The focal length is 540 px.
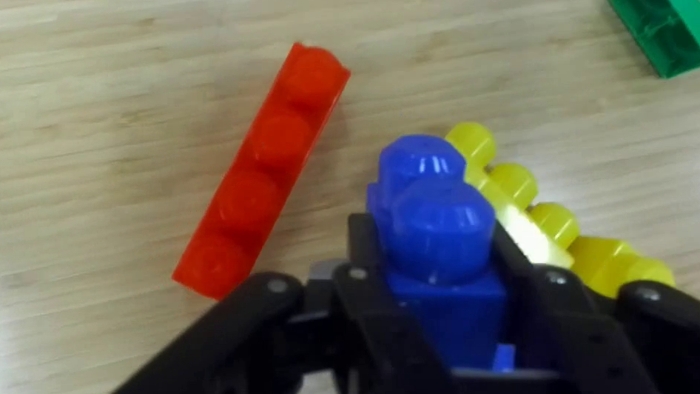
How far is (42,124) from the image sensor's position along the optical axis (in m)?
0.264

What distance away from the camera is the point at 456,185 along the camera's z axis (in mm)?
153

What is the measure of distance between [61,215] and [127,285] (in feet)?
0.156

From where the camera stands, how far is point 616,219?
32.3 cm

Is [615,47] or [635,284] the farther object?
[615,47]

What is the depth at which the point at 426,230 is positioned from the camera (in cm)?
13.9

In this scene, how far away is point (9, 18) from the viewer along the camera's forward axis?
0.861 feet

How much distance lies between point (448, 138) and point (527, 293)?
156 millimetres

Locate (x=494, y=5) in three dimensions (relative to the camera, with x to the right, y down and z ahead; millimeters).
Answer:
(82, -109, 311)

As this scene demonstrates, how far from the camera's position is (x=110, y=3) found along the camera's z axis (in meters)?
0.271

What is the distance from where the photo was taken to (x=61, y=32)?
0.874ft

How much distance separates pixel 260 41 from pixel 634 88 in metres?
0.220

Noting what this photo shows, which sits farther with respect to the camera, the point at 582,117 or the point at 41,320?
the point at 582,117

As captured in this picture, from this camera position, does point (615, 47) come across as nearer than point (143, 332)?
No

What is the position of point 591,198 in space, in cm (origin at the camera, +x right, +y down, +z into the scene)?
(14.0, 0.1, 32.0)

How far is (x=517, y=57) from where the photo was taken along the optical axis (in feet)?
1.025

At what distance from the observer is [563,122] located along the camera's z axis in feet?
1.039

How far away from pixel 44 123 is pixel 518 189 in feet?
0.786

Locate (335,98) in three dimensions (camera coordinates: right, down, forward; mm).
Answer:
(-6, -44, 239)

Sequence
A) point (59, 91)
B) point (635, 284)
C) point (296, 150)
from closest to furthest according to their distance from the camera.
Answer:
point (635, 284), point (296, 150), point (59, 91)

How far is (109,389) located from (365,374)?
22.8cm

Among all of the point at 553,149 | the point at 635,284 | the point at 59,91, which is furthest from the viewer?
the point at 553,149

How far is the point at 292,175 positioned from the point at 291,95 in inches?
1.35
